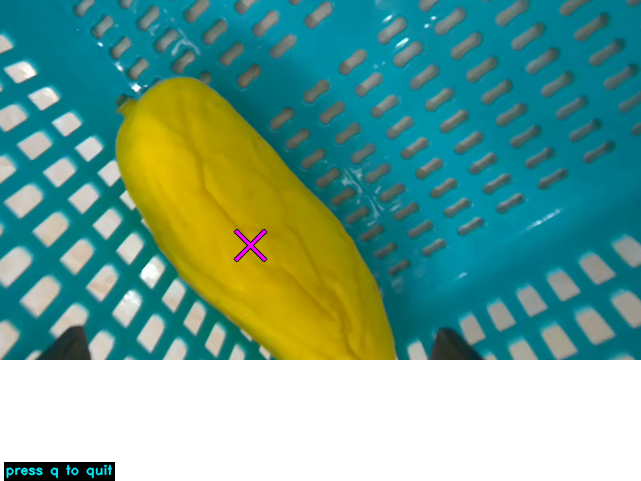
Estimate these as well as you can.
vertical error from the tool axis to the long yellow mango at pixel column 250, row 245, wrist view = up 16mm
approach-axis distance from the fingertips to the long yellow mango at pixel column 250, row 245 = 18mm
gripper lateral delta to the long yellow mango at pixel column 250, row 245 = left 5mm
